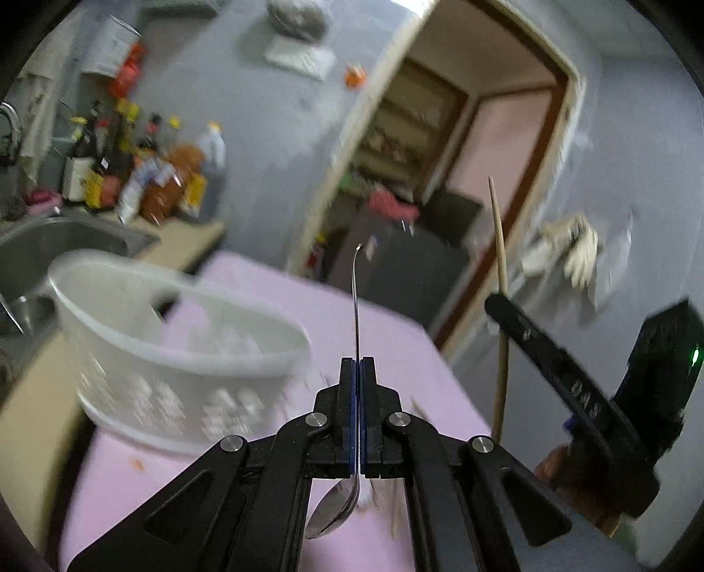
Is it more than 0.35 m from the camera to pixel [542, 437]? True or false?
True.
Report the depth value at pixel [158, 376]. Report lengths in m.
0.122 m.
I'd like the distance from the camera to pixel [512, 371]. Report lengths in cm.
86.7 cm.
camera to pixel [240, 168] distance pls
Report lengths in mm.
610 mm.
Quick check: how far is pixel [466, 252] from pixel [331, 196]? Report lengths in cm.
86.7 cm.
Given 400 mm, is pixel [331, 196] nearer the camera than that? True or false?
False.
